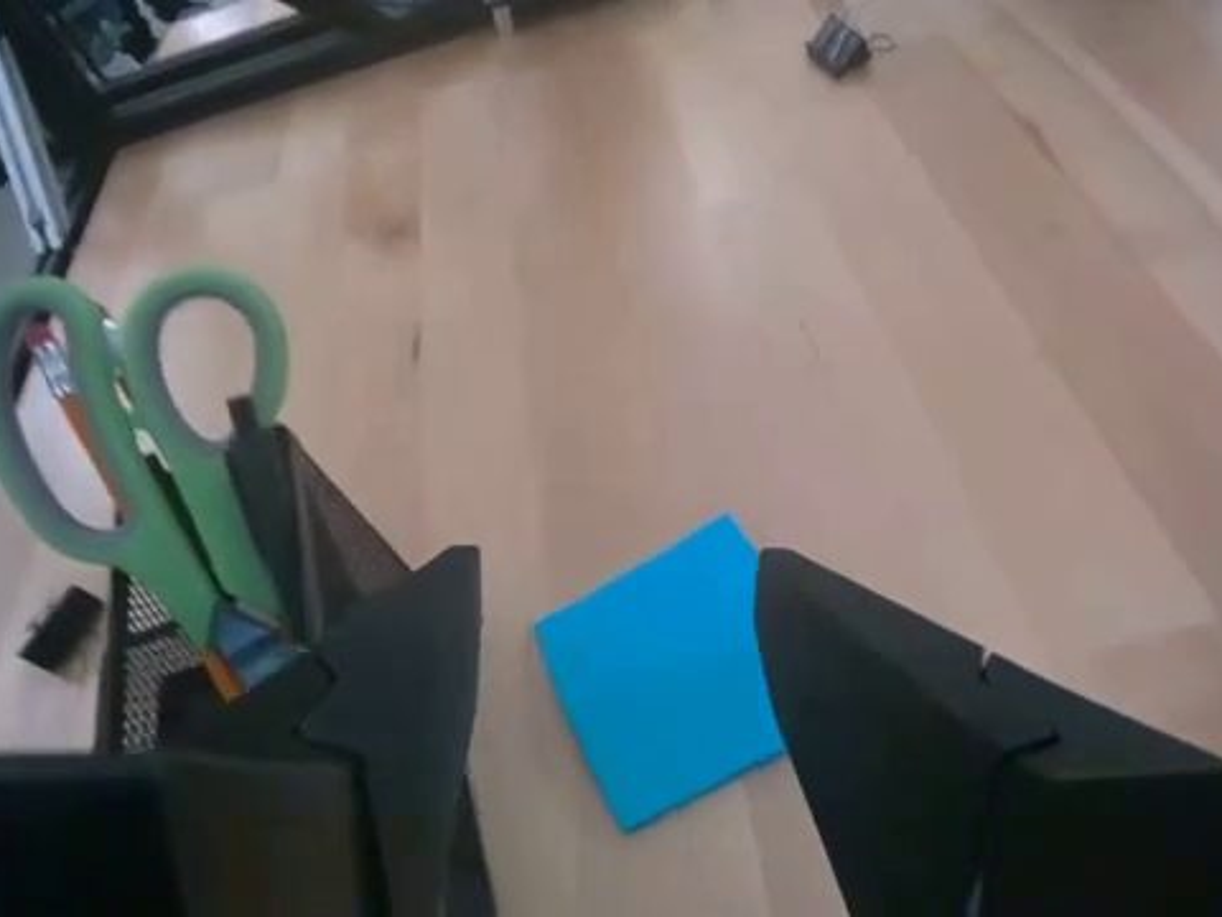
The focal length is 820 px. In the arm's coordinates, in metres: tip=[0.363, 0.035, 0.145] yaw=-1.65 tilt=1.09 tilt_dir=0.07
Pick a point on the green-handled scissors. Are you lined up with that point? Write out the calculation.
Green-handled scissors: pixel (123, 434)
Going straight down, the gripper lands at: (751, 879)
Offset right in the image ≈ -0.131 m
Offset up in the image ≈ 0.081 m
Image right, in the arm's axes = (cos(yaw), sin(yaw)) = (cos(-1.65), sin(-1.65)) = (-0.079, -0.997)
Image up, in the arm's axes = (-sin(yaw), cos(yaw)) = (0.997, -0.079)
Move = offset right × image right + offset up × image up = -0.131 × (-0.079, -0.997) + 0.081 × (0.997, -0.079) = (0.091, 0.124) m
Goal = tip + move = (0.363, 0.035) + (0.091, 0.124) = (0.454, 0.159) m
Length of the move = √(0.091² + 0.124²) = 0.154 m
Lined up (within 0.02 m)? 0.154 ≥ 0.02, so no
